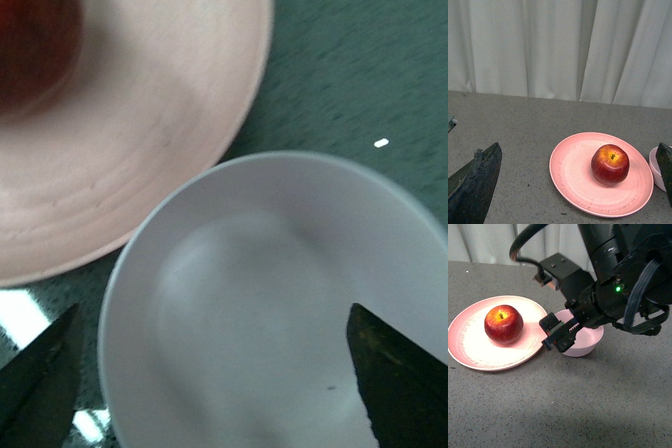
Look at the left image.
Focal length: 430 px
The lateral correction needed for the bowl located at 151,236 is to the left.
